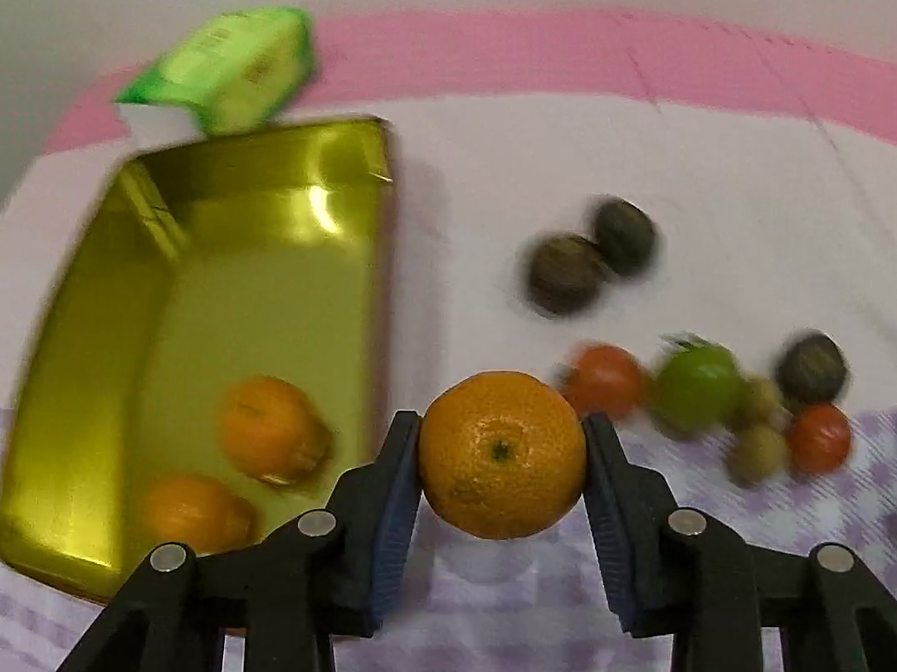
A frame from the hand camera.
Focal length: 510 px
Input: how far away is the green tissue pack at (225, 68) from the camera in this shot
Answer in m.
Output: 0.270 m
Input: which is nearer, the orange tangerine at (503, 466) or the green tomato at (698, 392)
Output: the orange tangerine
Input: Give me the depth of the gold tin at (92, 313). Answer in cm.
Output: 21.1 cm
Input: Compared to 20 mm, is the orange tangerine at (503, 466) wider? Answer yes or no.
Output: yes
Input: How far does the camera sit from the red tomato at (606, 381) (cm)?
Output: 19.1 cm
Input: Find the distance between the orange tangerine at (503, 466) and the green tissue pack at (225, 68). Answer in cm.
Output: 30.6 cm
